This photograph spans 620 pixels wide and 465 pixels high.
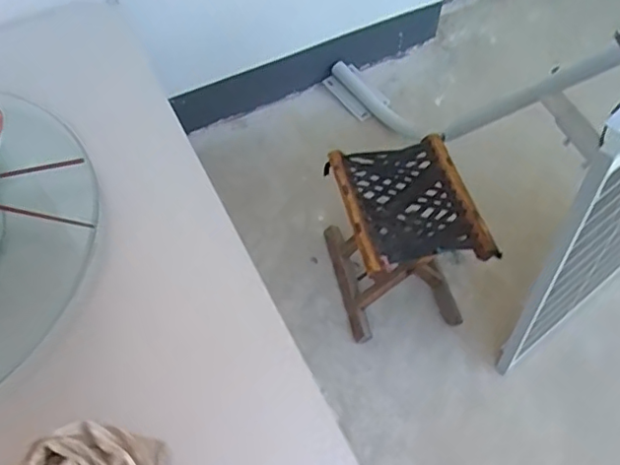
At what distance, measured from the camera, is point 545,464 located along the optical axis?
117.2cm

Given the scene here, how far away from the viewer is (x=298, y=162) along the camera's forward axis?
5.328ft

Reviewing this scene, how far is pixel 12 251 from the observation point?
0.836 m

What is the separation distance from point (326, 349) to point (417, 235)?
0.362 m

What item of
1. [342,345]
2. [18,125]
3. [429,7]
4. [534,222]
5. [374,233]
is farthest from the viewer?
[429,7]

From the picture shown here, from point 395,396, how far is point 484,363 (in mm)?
208

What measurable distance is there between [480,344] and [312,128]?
0.743 m

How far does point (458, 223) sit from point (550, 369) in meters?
0.397

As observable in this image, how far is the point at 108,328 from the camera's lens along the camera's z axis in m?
0.797

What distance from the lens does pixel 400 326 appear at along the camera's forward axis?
1342mm

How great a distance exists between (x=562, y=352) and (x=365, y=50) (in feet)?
3.380

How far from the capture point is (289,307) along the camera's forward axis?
1.387 meters

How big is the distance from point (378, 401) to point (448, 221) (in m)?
0.421

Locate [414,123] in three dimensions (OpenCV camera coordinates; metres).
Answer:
(0.304, -0.318, 1.713)

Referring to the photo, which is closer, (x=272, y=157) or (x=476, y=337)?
(x=476, y=337)

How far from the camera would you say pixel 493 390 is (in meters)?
1.260

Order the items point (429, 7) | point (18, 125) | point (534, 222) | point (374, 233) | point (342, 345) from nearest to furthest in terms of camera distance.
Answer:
point (18, 125) → point (374, 233) → point (342, 345) → point (534, 222) → point (429, 7)

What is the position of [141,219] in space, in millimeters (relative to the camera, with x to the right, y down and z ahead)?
(-242, -19, 818)

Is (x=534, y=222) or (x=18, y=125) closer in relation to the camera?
(x=18, y=125)

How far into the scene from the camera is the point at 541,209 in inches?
59.88

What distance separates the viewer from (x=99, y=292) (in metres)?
0.792

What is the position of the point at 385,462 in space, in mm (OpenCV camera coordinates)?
(152, 462, 1176)
